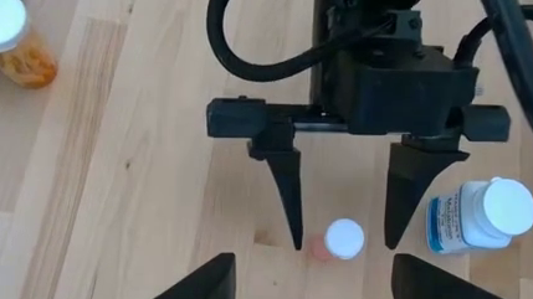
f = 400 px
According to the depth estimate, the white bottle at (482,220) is 27.1 centimeters from the camera.
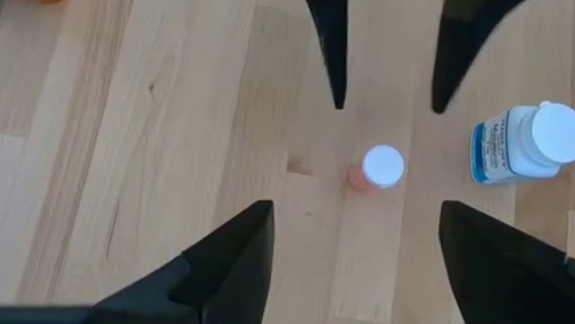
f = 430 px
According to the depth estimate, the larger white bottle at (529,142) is 27.0 centimeters from the camera.
